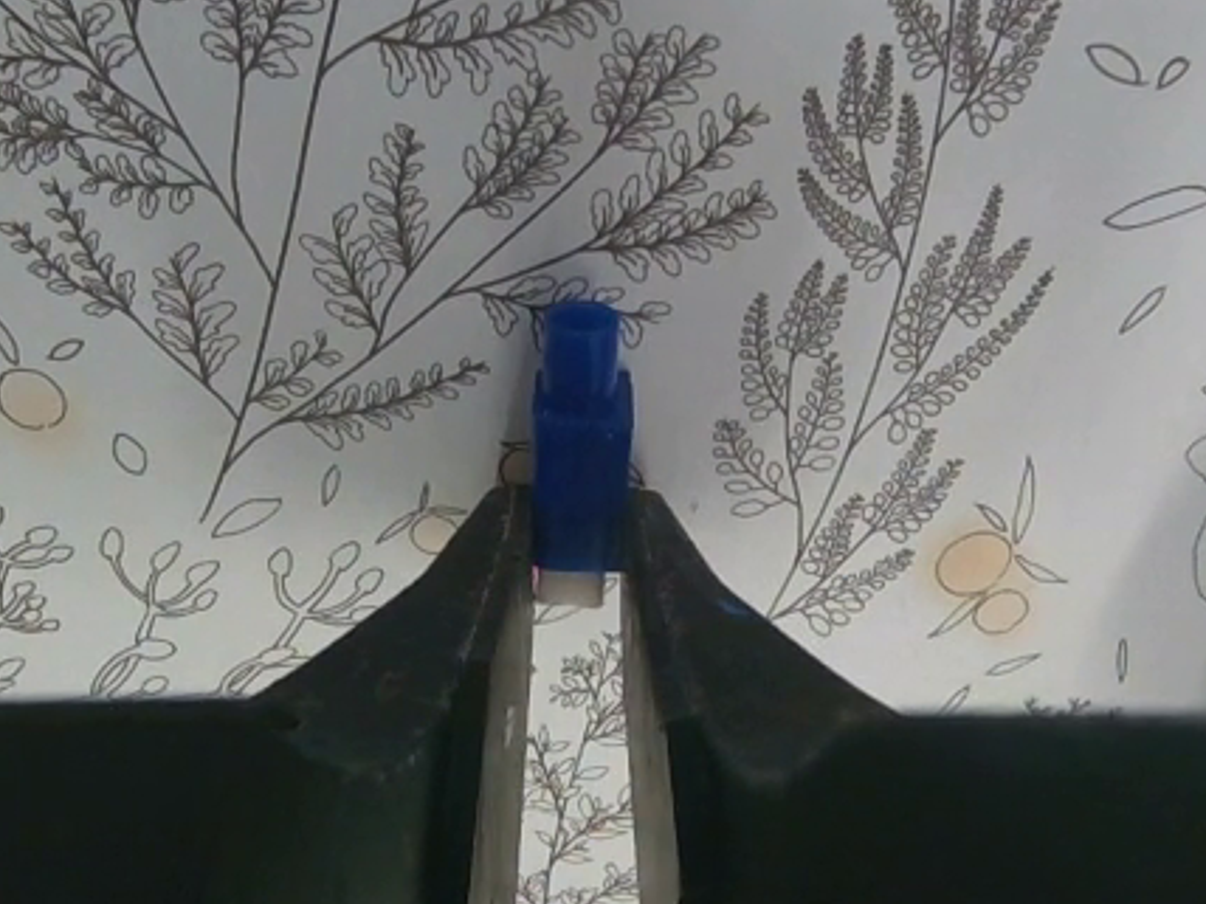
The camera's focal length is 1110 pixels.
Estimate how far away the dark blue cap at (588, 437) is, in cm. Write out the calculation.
True size ≈ 1.2 cm
Edges: (533, 437), (629, 437)
Size in pixels = 629 − 533 = 96 px
Depth = focal length × true size ÷ size in pixels = 1110 × 1.2 ÷ 96 = 13.9 cm
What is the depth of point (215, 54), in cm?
12.0
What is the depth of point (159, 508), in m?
0.150
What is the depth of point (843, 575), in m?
0.158
